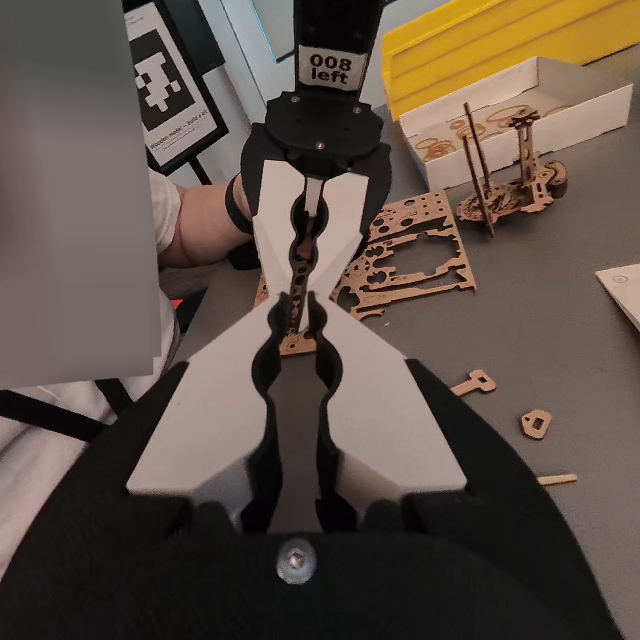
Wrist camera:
Is it more than 10 cm from the camera to the white box @ (579, 116)? Yes.
Pixel (254, 286) or the cut-out sheet @ (415, 267), which one's closer? cut-out sheet @ (415, 267)
In this picture, how far from the camera is pixel (638, 23) in centimetres? Digits only. 41
how far is it pixel (304, 358) to the part-built model @ (513, 187)
Report lengths in centimetres. Digits only. 22
Depth to the part-built model @ (513, 187), please. Report lengths in centimetres. Digits only. 29
How far does pixel (319, 440) lie from the point of view of this shot in centimetres? Digits only. 8
How far off is pixel (624, 280) from whoever took this picture in centimetres? Digits only. 21
